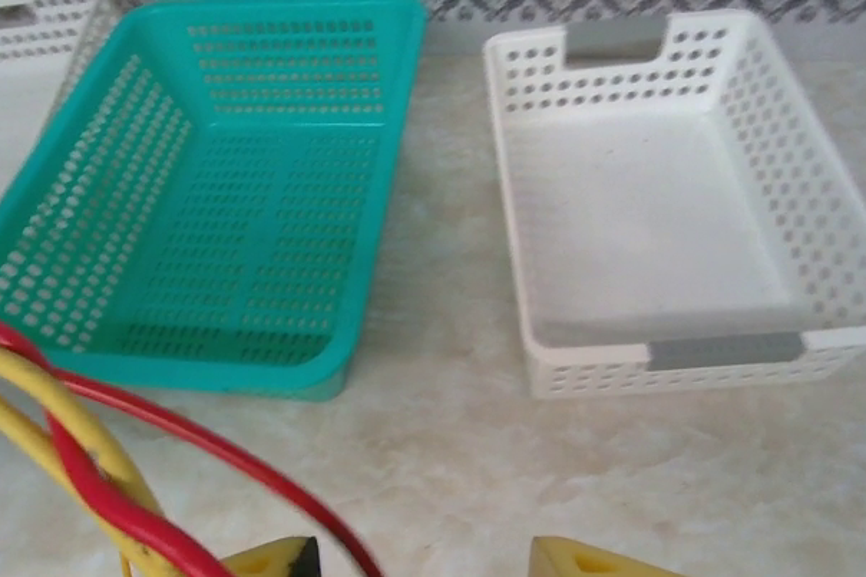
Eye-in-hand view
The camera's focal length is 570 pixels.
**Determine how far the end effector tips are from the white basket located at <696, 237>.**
My estimate: 16.2 in.

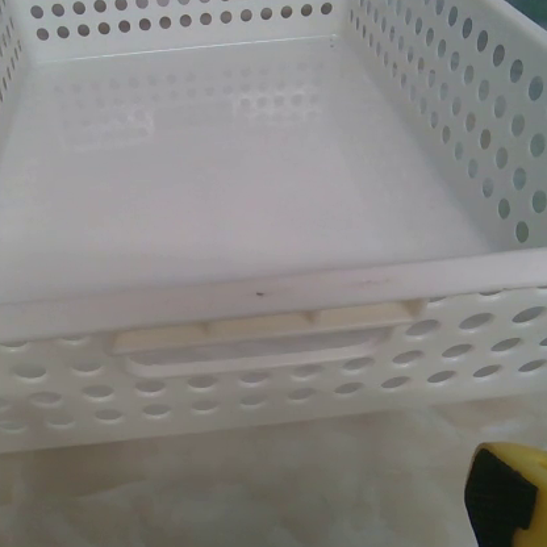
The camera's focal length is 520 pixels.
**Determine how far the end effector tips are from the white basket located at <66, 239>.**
My estimate: 6.8 in.

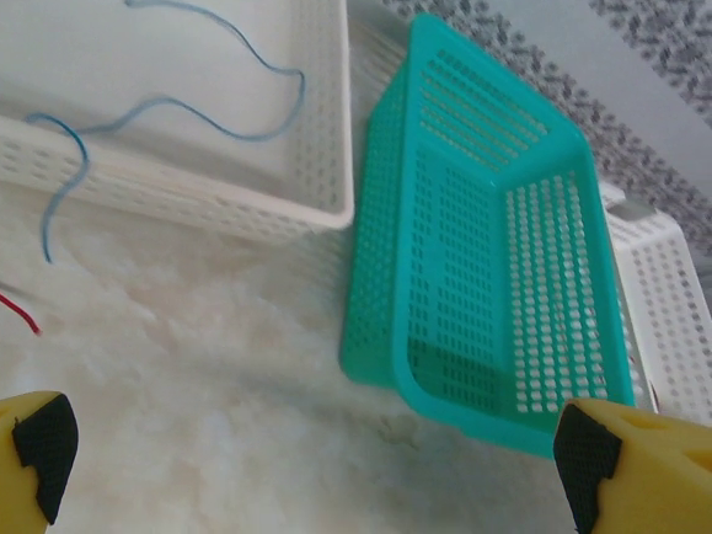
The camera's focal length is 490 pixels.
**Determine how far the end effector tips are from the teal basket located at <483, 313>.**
My estimate: 17.2 in.

